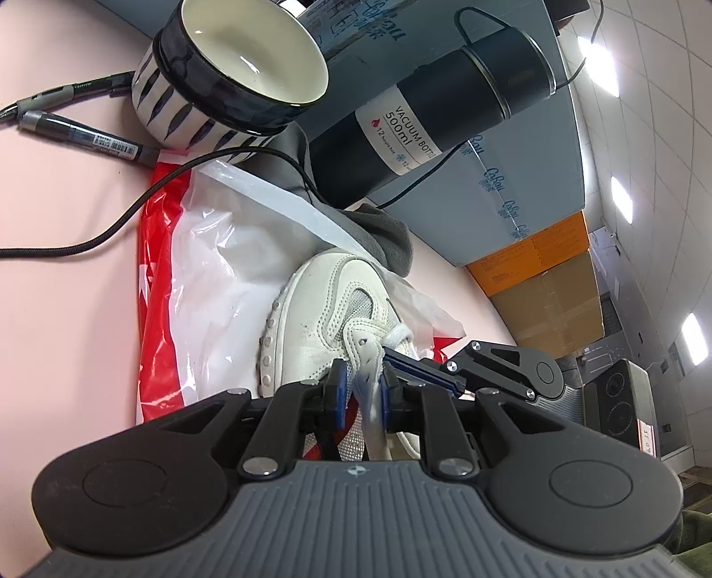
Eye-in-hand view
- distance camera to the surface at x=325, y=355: 16.8cm.
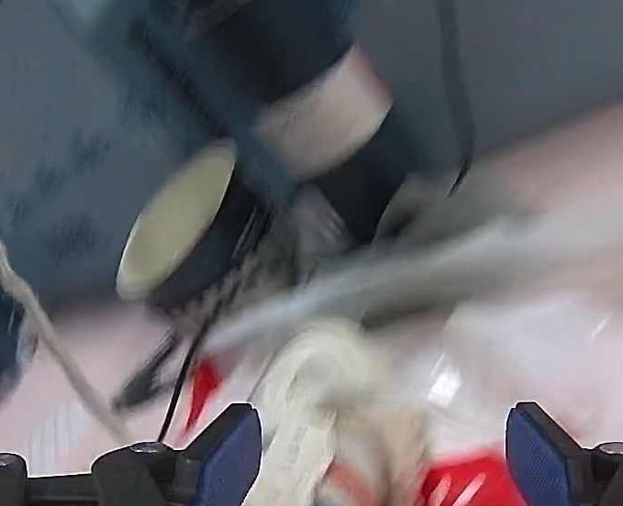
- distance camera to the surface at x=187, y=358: 44.1cm.
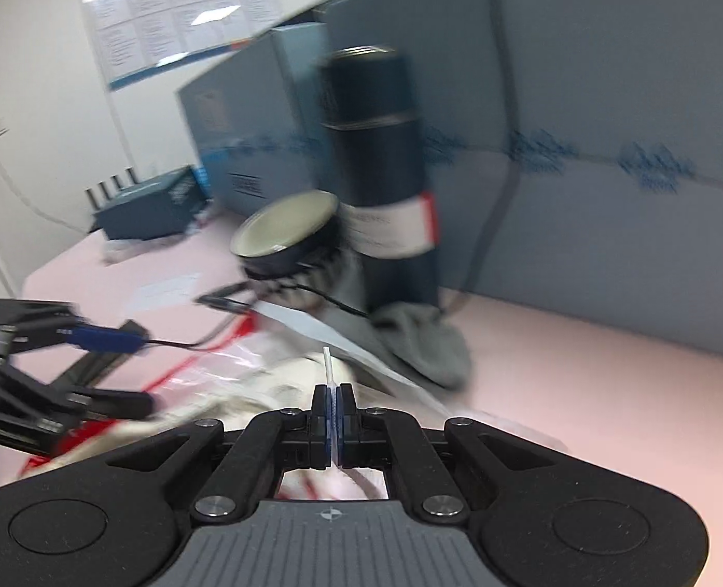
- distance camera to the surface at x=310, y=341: 29.4cm.
